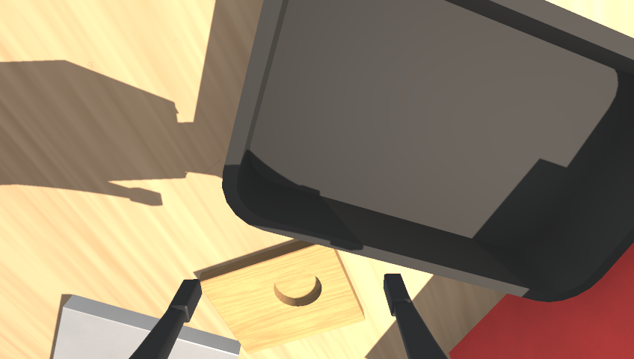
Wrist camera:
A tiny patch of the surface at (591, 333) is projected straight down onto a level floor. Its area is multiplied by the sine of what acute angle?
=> approx. 0 deg
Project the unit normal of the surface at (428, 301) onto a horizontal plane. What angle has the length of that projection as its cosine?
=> approx. 90 deg
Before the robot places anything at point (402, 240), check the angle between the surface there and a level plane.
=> approx. 90 deg
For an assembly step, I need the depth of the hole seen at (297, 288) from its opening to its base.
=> approx. 6 mm
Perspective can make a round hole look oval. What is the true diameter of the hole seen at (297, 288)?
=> approx. 26 mm
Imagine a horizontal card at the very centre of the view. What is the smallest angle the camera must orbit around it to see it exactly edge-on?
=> approx. 64 deg
